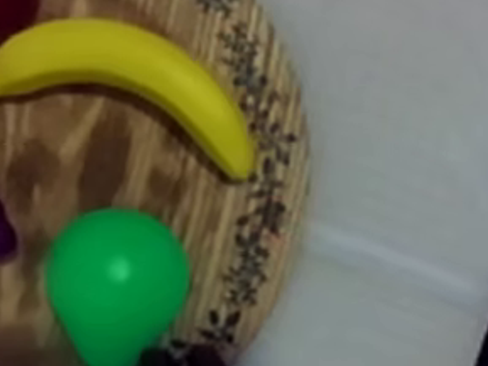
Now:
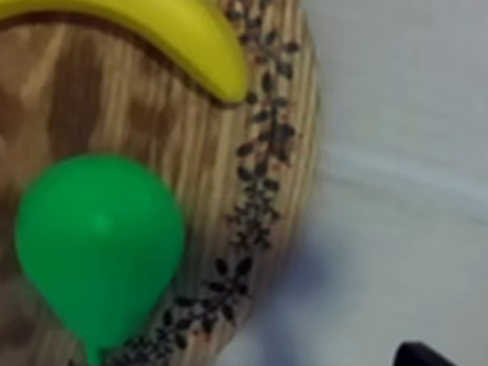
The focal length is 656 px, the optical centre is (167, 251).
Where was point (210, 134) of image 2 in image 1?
[215, 204]
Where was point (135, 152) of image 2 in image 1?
[151, 213]
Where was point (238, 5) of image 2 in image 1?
[250, 99]
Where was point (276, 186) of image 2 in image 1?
[265, 253]
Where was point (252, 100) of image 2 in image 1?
[253, 179]
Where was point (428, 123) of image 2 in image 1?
[397, 213]
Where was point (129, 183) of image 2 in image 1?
[150, 234]
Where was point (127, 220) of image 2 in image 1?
[145, 264]
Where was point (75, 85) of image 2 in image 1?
[105, 150]
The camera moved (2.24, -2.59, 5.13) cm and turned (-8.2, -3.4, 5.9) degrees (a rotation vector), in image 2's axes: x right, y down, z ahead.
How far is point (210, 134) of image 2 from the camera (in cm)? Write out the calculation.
In image 1: (215, 204)
Lens distortion: small
Corrected for the turn = (215, 204) rotated by (8.2, 3.4, -5.9) degrees = (246, 101)
Shift in x = 246 - 210 = 36 px
Pixels from centre = 246 - 167 = 79 px
Depth = (focal length × move right - pixels from centre × move ahead) / shift = (656 × 2.24 - 79 × 5.13) / 36 = (1469.44 - 405.27) / 36 = 1064.17 / 36 = 29.6 cm
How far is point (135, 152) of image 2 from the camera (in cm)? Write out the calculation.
In image 1: (151, 213)
Lens distortion: small
Corrected for the turn = (151, 213) rotated by (8.2, 3.4, -5.9) degrees = (181, 117)
Shift in x = 181 - 135 = 46 px
Pixels from centre = 181 - 167 = 14 px
Depth = (focal length × move right - pixels from centre × move ahead) / shift = (656 × 2.24 - 14 × 5.13) / 46 = (1469.44 - 71.82) / 46 = 1397.62 / 46 = 30.4 cm
